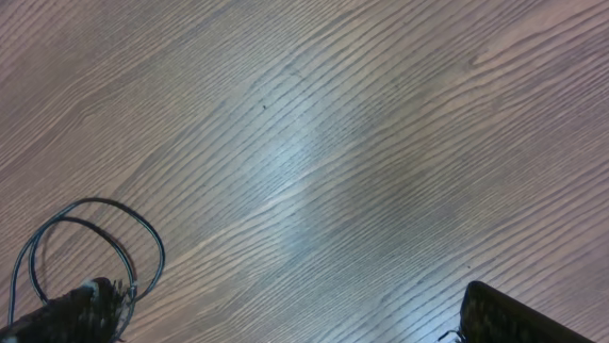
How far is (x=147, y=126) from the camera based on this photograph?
0.400 m

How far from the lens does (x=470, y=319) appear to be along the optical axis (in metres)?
0.094

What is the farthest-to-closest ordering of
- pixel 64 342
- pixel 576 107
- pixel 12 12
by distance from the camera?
1. pixel 12 12
2. pixel 576 107
3. pixel 64 342

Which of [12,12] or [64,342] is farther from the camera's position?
[12,12]

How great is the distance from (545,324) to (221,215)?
361 millimetres

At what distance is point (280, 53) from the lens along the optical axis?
385 millimetres

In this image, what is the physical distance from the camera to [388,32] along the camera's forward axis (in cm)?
37.7

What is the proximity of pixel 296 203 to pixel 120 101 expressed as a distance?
240mm

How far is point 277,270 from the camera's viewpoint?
15.75 inches

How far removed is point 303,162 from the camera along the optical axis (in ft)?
1.282

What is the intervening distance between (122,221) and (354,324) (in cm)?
29.9

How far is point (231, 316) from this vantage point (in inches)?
16.02

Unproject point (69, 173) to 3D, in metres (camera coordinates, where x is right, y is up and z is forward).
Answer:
(-0.286, -0.002, 0.410)

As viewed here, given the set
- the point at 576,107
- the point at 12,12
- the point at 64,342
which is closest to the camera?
the point at 64,342

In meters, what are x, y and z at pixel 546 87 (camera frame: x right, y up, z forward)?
(0.256, 0.089, 0.369)

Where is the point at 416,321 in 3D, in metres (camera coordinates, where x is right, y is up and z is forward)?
(0.127, -0.170, 0.393)

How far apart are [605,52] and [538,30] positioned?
0.071 meters

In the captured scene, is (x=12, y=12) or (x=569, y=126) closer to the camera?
(x=569, y=126)

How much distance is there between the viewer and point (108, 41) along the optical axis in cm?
39.7

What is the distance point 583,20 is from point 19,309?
0.734 metres

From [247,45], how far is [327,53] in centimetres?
9.0

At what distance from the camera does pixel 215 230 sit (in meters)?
0.402
